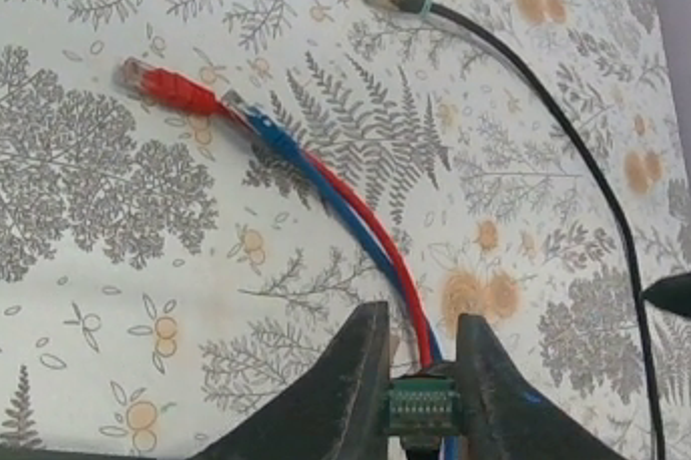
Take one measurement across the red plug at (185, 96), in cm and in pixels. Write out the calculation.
Real size: about 4.5 cm
Opposite edges: (124, 66), (219, 114)
Size in the image = sqrt((219 - 124)^2 + (114 - 66)^2) = 106 px
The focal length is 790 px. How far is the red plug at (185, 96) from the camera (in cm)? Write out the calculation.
Distance = focal length * real size / size in the image = 790 * 4.5 / 106 = 33.5 cm
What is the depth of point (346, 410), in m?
0.093
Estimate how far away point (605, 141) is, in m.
0.654
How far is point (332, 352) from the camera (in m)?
0.119
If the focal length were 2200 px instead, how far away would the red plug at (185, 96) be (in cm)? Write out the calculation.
Distance = focal length * real size / size in the image = 2200 * 4.5 / 106 = 93.4 cm
